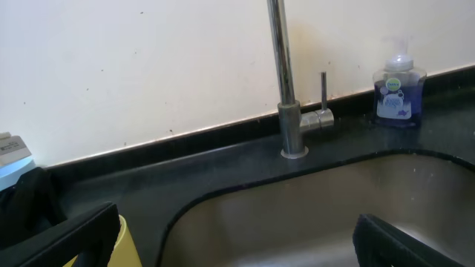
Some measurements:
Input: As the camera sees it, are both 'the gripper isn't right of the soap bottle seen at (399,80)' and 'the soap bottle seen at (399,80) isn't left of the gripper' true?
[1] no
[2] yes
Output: 2
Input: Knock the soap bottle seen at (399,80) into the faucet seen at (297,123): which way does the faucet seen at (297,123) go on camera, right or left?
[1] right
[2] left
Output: 2
